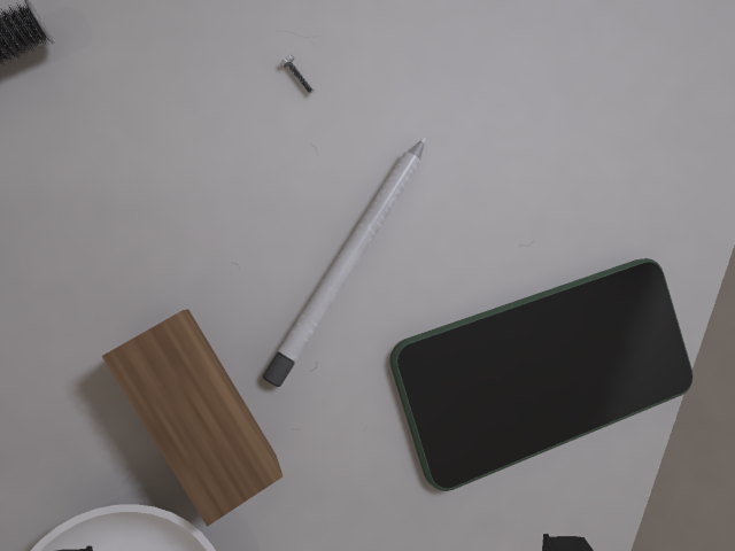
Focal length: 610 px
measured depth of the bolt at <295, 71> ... 11 inches.
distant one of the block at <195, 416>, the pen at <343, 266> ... The pen.
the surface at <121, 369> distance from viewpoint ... 9 inches.
